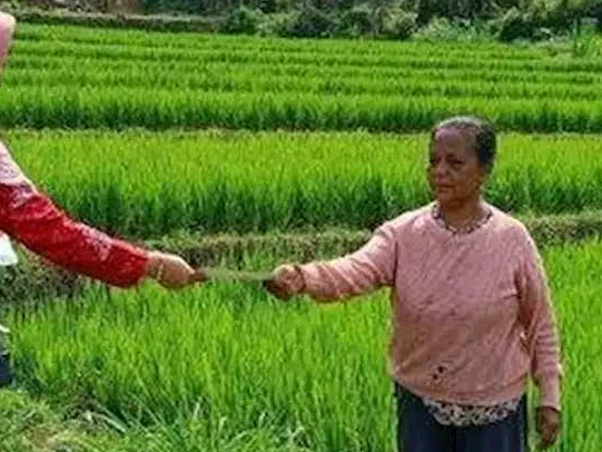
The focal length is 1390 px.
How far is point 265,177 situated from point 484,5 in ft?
89.4

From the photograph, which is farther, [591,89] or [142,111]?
[591,89]

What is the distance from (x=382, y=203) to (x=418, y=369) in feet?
16.9

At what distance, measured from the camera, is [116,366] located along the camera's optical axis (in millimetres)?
4381

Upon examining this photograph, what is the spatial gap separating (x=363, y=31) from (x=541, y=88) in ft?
56.2

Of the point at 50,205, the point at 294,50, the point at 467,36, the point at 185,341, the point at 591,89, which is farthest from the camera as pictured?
the point at 467,36

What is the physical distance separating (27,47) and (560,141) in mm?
11219

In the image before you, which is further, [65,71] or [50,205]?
[65,71]

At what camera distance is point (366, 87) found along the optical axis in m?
15.4

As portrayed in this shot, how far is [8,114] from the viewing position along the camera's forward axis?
11.8 m

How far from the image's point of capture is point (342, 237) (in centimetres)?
754

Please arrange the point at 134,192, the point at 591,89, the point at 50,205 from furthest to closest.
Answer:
the point at 591,89 > the point at 134,192 > the point at 50,205

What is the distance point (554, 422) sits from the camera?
2.81 metres

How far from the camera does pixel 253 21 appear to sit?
32.6m

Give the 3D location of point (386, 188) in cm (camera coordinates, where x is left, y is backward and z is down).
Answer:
(-50, -802, -22)

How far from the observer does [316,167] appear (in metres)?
8.21

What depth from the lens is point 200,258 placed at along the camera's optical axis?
715 cm

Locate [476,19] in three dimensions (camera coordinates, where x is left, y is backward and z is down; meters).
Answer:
(-4.27, -33.49, -5.02)

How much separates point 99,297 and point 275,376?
1.98m

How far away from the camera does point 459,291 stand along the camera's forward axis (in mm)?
2770

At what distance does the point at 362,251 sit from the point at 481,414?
17.0 inches

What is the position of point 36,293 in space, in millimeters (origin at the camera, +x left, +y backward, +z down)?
(1192, -6293, 303)

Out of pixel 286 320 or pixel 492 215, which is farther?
pixel 286 320
